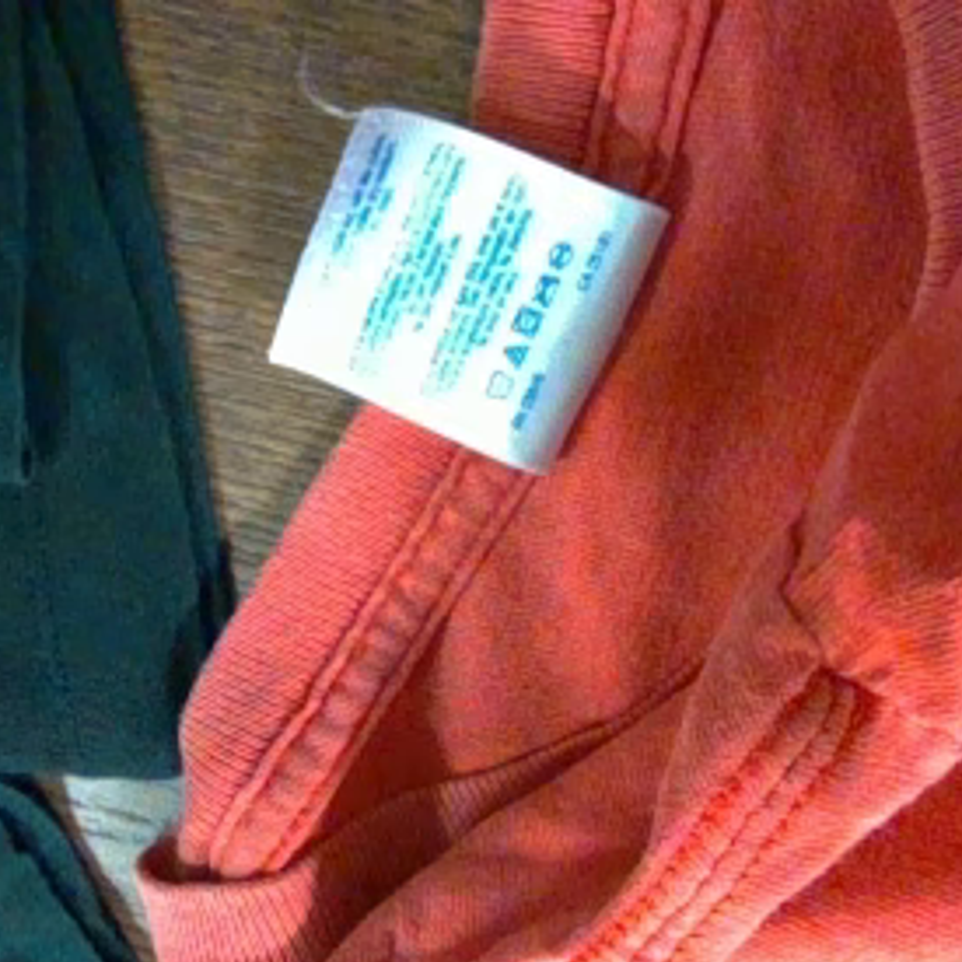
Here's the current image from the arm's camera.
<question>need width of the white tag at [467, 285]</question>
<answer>3.6 cm.</answer>
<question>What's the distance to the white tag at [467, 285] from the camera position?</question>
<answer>13.0 cm.</answer>
